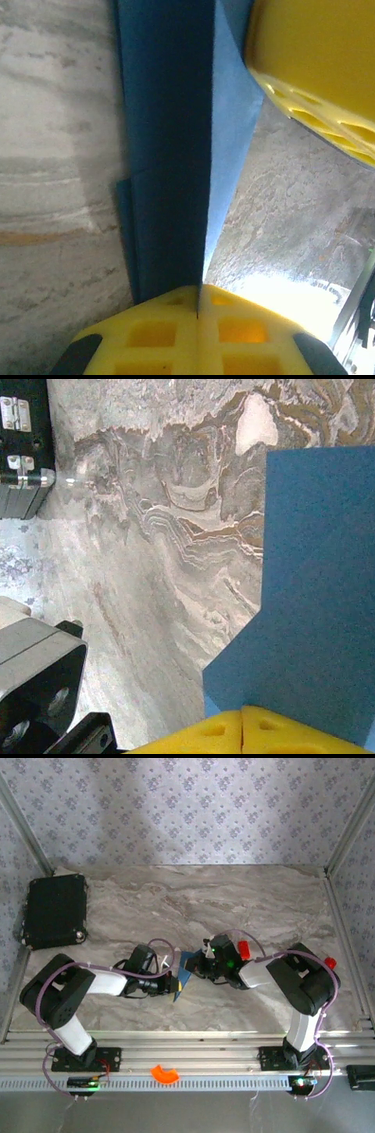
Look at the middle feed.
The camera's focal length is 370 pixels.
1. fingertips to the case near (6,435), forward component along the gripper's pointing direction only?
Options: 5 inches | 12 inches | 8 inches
12 inches
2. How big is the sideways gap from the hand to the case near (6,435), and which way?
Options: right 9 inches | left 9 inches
left 9 inches
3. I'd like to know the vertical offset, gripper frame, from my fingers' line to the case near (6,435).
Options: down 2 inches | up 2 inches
up 2 inches
